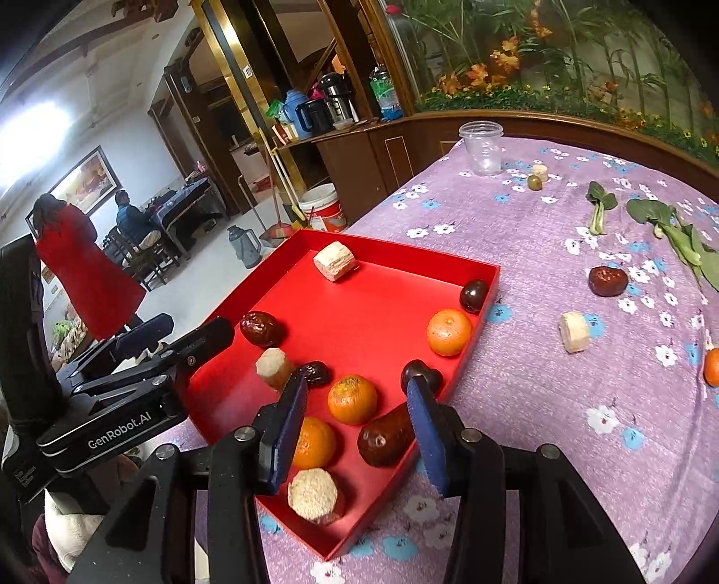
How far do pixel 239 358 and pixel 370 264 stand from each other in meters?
0.165

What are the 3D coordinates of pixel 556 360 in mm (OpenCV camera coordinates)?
(147, 37, 160)

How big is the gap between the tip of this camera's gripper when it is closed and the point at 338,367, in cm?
9.0

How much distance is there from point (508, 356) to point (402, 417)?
9.4 cm

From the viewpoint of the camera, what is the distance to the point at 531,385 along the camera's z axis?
0.157 m

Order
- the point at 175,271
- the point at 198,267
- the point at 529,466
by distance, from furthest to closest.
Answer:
the point at 175,271 → the point at 198,267 → the point at 529,466

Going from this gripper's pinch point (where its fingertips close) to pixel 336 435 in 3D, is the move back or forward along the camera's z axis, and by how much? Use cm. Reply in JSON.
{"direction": "forward", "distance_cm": 4.8}

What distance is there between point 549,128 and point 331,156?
121.6 centimetres

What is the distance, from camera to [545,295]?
201mm

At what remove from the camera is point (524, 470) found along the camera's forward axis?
61 mm

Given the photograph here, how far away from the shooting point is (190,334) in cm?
12.3

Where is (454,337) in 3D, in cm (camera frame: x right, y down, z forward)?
(6.7, 1.8, 17.9)

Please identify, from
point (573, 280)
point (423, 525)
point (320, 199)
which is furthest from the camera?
point (320, 199)

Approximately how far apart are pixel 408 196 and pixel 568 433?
36.3cm

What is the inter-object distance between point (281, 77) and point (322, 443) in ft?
7.518

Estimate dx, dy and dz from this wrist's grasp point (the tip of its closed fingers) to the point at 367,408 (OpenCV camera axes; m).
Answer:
(0.007, 0.026, 0.038)

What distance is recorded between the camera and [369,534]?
125 millimetres

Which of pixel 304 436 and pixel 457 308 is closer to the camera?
pixel 304 436

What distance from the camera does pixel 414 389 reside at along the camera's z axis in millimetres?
104

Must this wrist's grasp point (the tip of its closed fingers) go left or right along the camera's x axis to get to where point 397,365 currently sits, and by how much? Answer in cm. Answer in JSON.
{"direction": "right", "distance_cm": 3.1}

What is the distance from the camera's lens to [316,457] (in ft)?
0.489

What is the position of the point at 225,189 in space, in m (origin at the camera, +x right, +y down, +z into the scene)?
(-1.707, -1.599, 3.110)

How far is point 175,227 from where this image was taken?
2993 millimetres

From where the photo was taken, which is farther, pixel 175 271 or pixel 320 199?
pixel 175 271

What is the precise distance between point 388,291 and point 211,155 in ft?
12.035

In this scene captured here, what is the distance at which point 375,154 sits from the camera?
1.311 meters

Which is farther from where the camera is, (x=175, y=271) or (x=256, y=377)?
(x=175, y=271)
